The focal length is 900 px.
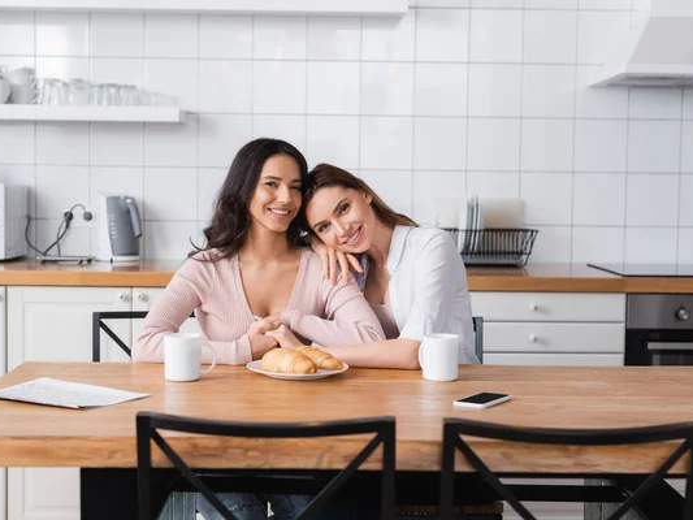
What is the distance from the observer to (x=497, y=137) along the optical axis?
3873 millimetres

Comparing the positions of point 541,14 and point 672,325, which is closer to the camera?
point 672,325

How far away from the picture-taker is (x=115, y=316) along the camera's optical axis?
2431mm

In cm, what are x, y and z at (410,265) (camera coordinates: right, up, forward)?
(16, -2, 232)

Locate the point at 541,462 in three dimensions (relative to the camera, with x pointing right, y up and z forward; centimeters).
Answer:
(31, -32, 143)

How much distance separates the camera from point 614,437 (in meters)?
1.25

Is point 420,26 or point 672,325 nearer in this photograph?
point 672,325

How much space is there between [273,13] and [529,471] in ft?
8.89

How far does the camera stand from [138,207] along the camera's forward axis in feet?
12.6

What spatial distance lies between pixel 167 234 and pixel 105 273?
0.70m

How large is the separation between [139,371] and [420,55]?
2.35 metres

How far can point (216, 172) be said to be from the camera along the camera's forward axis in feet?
12.6

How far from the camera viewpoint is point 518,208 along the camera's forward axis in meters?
3.86

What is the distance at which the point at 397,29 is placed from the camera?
3.83 m

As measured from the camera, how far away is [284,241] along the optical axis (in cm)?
240

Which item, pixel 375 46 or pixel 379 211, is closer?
pixel 379 211

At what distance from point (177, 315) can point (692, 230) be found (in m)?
2.60

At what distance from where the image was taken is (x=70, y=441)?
141cm

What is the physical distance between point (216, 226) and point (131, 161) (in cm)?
160

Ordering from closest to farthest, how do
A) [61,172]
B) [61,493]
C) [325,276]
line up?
[325,276] < [61,493] < [61,172]

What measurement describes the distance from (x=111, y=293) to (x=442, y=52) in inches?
68.3

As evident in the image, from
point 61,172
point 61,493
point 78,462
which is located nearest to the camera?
point 78,462

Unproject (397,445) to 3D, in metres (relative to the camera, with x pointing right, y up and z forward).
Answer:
(0.08, -0.29, 1.40)
